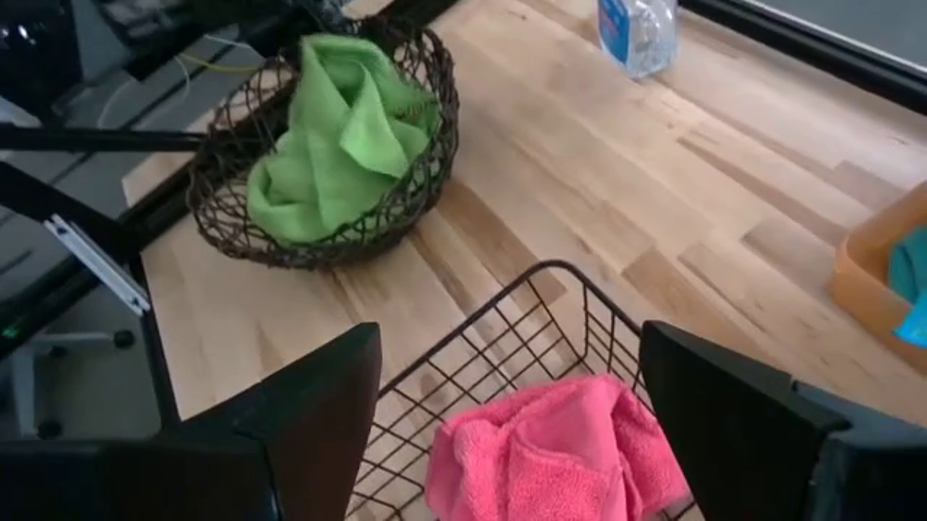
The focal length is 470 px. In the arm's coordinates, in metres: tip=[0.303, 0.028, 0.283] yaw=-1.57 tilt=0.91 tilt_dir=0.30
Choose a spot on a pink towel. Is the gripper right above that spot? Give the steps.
Pink towel: at (555, 455)
Going straight down, the gripper lands at: (618, 450)
Error right in the image ≈ -0.038 m
Error up in the image ≈ -0.002 m
Image right, in the arm's axes = (cos(yaw), sin(yaw)) = (cos(-1.57), sin(-1.57)) = (0.001, -1.000)
Image up, in the arm's axes = (-sin(yaw), cos(yaw)) = (1.000, 0.001)
Move = error right × image right + error up × image up = -0.038 × (0.001, -1.000) + (-0.002) × (1.000, 0.001) = (-0.002, 0.038) m
New position = tip + move = (0.303, 0.028) + (-0.002, 0.038) = (0.301, 0.066) m
Length of the move = √((-0.002)² + 0.038²) = 0.038 m
Lined up (within 0.02 m)? 0.038 ≥ 0.02, so no
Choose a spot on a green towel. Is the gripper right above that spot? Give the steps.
Green towel: at (352, 143)
Going straight down, the gripper lands at: (618, 450)
Error right in the image ≈ -0.192 m
Error up in the image ≈ 0.261 m
Image right, in the arm's axes = (cos(yaw), sin(yaw)) = (cos(-1.57), sin(-1.57)) = (0.001, -1.000)
Image up, in the arm's axes = (-sin(yaw), cos(yaw)) = (1.000, 0.001)
Move = error right × image right + error up × image up = -0.192 × (0.001, -1.000) + 0.261 × (1.000, 0.001) = (0.261, 0.192) m
New position = tip + move = (0.303, 0.028) + (0.261, 0.192) = (0.564, 0.220) m
Length of the move = √(0.261² + 0.192²) = 0.324 m
Lined up (within 0.02 m)? 0.324 ≥ 0.02, so no
